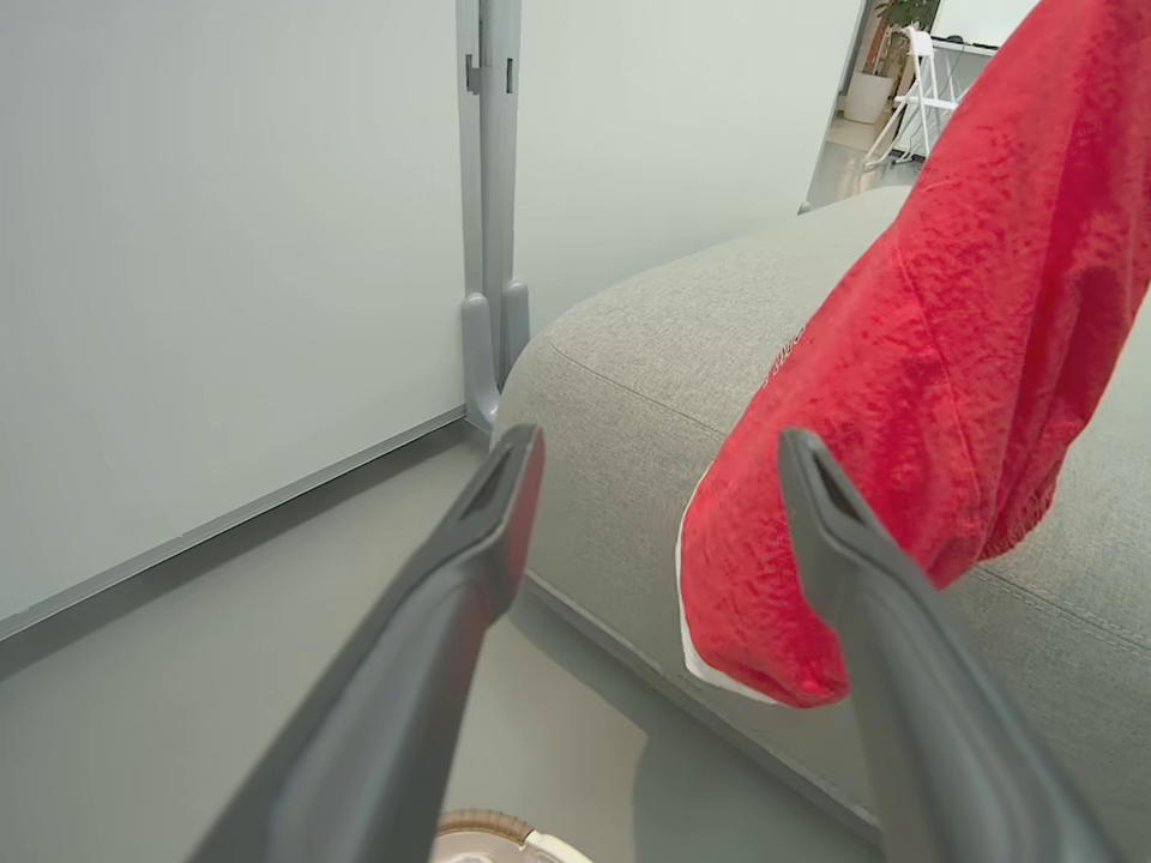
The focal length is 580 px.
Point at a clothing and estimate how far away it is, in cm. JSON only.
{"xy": [944, 369], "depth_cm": 21.1}
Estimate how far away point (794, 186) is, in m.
1.410
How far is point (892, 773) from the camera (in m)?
0.062
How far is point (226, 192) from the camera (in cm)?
47.3
